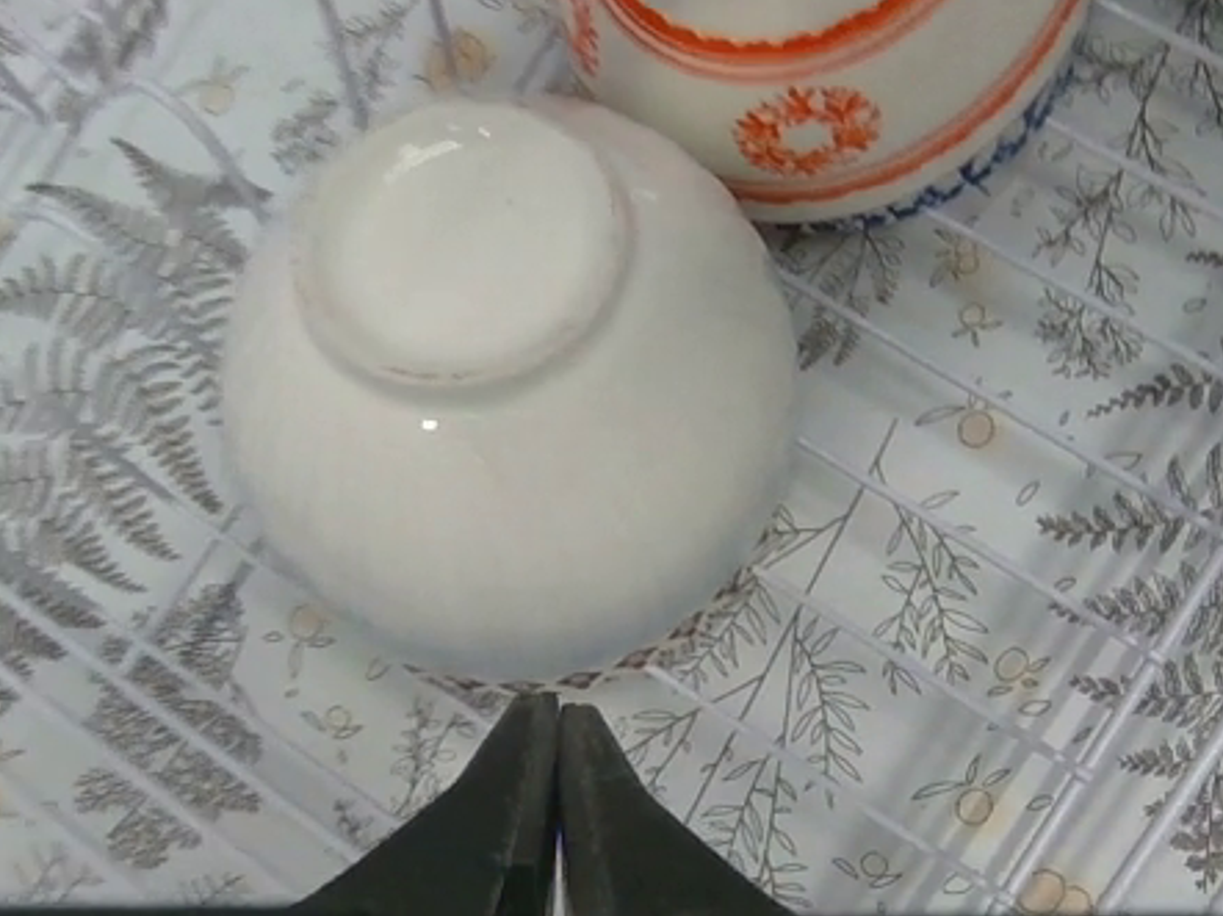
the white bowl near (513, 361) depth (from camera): 16.8 cm
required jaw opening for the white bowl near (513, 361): 10.3 cm
